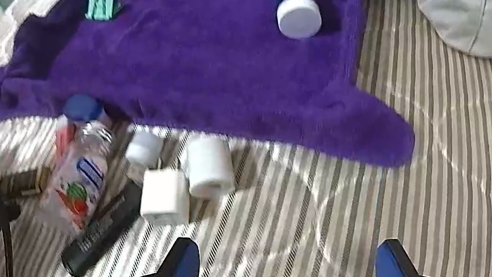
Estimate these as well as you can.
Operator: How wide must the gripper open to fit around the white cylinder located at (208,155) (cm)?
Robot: 2.9 centimetres.
